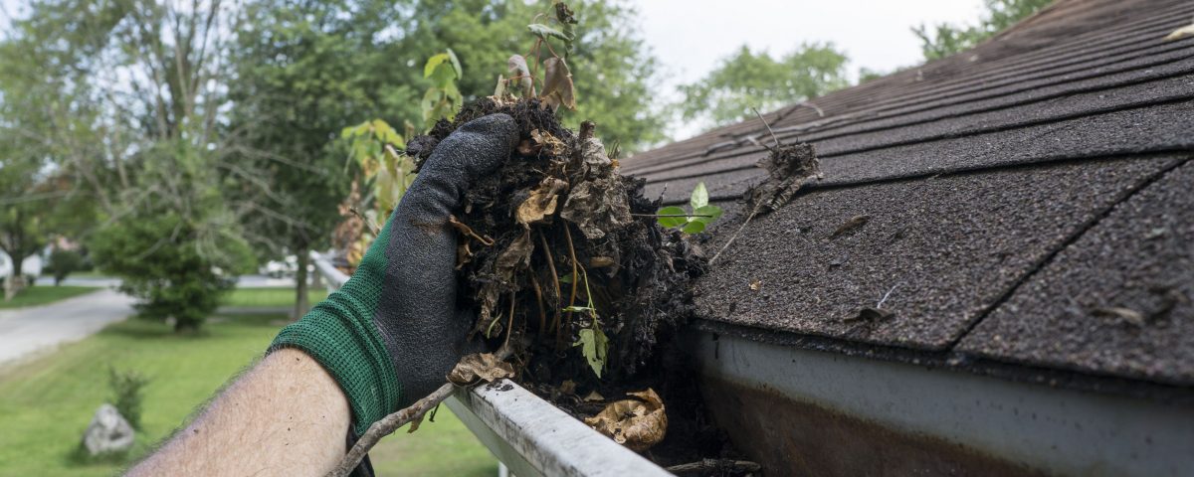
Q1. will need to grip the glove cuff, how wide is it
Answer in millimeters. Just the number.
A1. 76

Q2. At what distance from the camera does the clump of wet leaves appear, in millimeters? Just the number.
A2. 531

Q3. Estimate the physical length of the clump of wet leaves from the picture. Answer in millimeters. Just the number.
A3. 222

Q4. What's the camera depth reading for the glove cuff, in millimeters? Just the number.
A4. 518

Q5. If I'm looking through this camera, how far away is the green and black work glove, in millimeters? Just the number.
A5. 525

